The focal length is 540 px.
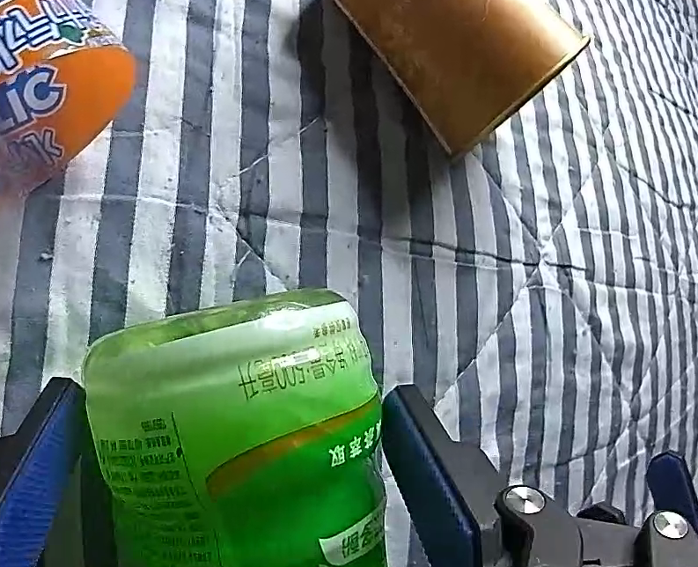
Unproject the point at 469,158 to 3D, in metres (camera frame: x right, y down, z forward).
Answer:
(0.051, -0.050, 0.218)

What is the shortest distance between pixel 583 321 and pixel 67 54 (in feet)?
0.760

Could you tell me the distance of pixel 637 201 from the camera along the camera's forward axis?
29.0 cm

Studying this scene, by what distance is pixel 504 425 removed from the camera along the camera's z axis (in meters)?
0.203

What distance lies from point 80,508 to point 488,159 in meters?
0.200

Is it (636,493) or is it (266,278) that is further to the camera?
(636,493)

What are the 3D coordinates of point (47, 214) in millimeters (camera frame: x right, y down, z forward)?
(-82, -18, 131)

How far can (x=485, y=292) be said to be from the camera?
0.209 meters

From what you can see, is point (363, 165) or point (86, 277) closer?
point (86, 277)

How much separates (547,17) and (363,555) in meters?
0.162

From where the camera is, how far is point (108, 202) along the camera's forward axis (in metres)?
0.141

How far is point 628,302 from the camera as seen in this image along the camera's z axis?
26.5 centimetres

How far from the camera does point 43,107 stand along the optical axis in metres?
0.095

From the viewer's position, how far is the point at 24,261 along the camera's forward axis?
0.126 metres

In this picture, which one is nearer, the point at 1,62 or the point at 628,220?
the point at 1,62

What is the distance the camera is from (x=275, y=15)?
182 millimetres

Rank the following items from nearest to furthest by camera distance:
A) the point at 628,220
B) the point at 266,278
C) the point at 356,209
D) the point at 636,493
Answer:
1. the point at 266,278
2. the point at 356,209
3. the point at 636,493
4. the point at 628,220

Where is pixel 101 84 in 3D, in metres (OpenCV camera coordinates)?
(-0.055, -0.045, 0.107)

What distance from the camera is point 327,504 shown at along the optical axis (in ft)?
0.320

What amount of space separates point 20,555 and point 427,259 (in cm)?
16.0

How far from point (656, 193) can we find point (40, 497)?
35.2 cm

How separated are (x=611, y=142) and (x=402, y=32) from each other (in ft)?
0.595

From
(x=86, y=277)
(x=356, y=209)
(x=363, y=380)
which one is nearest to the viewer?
(x=363, y=380)
